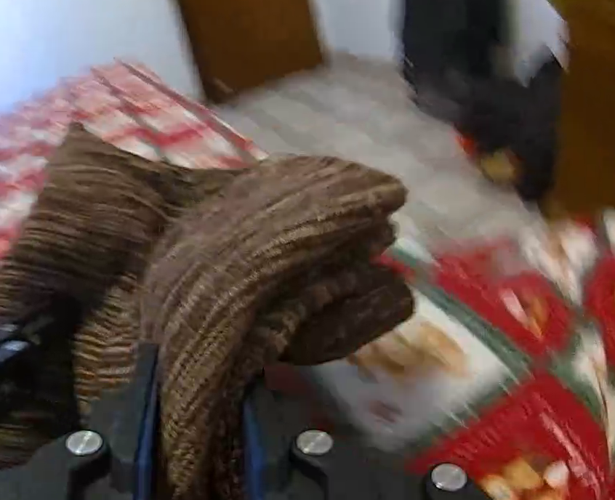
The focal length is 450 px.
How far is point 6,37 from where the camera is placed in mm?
1699

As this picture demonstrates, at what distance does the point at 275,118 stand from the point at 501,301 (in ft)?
7.166

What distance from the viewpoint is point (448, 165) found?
160.6cm

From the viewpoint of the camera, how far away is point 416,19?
1699 mm

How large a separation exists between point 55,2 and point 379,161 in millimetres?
1808

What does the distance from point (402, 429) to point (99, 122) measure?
74.6cm

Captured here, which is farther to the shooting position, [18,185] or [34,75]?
[34,75]

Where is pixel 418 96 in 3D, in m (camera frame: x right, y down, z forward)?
(0.538, -0.689, 1.932)

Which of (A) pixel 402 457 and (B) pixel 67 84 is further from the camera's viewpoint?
(B) pixel 67 84

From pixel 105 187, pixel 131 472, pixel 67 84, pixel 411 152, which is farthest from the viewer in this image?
pixel 411 152

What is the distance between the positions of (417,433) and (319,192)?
4.37 inches

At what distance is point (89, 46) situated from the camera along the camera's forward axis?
6.554 ft

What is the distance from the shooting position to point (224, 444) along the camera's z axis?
0.087 m

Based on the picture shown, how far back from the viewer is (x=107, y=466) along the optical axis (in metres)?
0.064

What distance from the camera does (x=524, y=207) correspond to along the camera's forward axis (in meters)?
1.328

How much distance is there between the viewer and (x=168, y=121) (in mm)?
667

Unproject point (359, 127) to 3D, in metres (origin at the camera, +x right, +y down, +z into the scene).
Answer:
(0.256, -0.555, 2.000)

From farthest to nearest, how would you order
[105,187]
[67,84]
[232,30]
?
[232,30] > [67,84] > [105,187]

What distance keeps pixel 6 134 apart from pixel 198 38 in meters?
1.768

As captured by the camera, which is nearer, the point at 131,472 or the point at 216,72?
the point at 131,472

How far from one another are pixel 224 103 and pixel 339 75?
29.69 inches

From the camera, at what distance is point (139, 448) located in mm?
70

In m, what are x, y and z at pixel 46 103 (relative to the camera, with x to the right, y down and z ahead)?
(-0.633, -0.375, 0.929)
